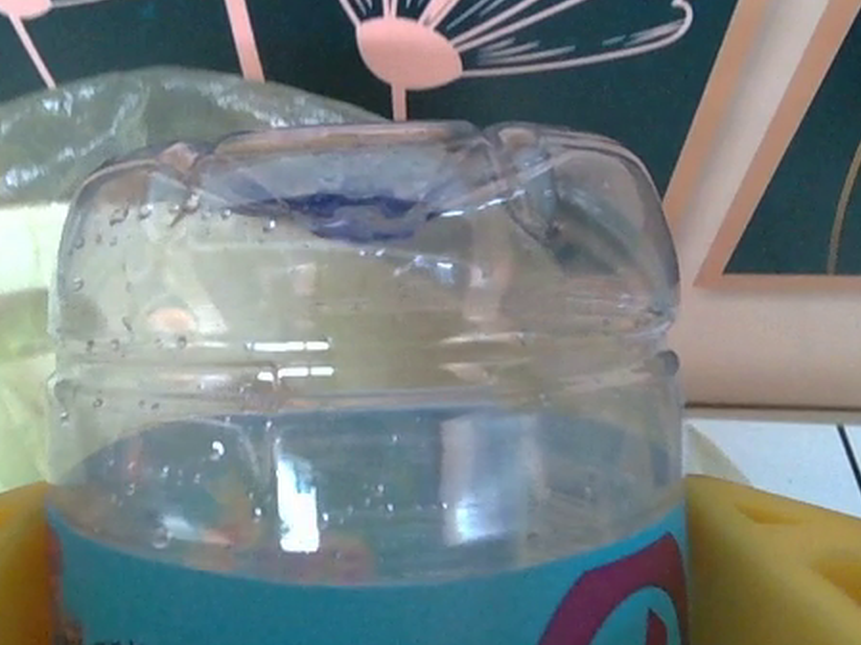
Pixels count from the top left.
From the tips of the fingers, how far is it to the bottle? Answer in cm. 2.5 centimeters
